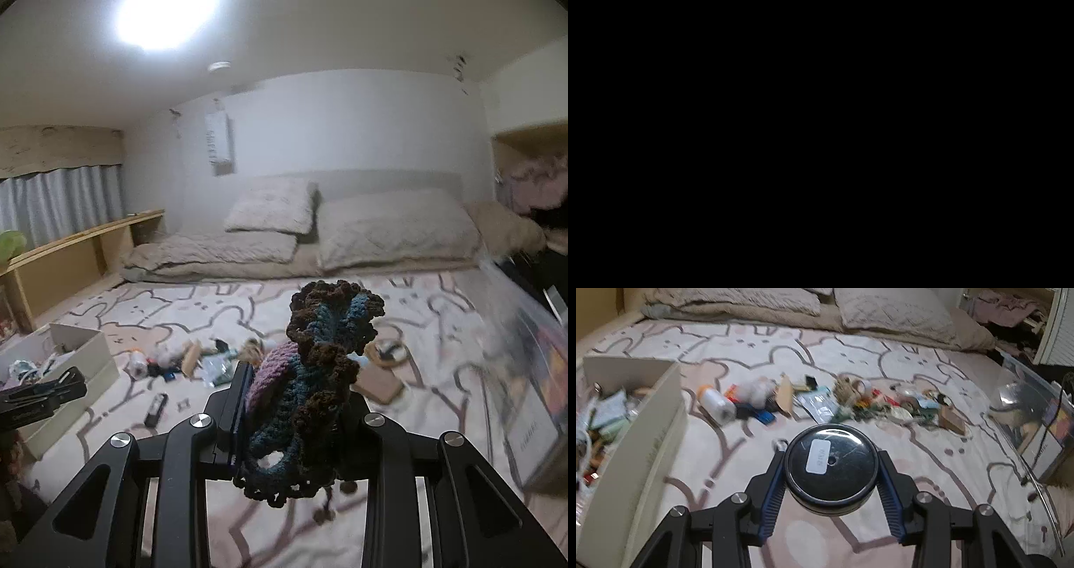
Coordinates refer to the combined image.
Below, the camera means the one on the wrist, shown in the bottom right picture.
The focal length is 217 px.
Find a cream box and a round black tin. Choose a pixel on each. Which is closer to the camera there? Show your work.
Cream box: pixel (645, 442), depth ~ 17.2 cm
Round black tin: pixel (831, 470), depth ~ 10.0 cm
Compare the depths: 10.0 < 17.2
Answer: round black tin
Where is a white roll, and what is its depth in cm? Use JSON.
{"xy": [717, 403], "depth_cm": 32.5}
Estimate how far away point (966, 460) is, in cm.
34.9
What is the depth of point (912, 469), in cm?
31.9
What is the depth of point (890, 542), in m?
0.208
